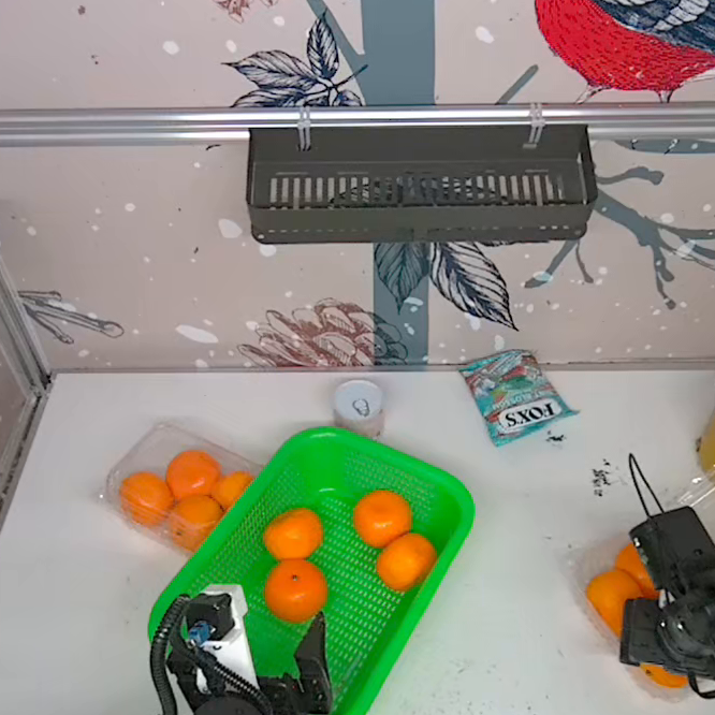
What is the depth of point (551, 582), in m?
0.990
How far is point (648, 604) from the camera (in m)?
0.803
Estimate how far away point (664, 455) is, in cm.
112.2
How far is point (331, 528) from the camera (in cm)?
104.2
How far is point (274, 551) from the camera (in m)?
0.974
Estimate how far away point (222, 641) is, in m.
0.614
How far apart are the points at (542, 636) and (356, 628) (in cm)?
22.6
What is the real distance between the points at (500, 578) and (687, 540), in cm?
31.1
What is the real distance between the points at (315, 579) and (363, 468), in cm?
17.2
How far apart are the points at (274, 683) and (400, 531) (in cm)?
37.7
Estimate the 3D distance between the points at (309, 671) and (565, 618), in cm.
42.3
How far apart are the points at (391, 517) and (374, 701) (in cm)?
24.9
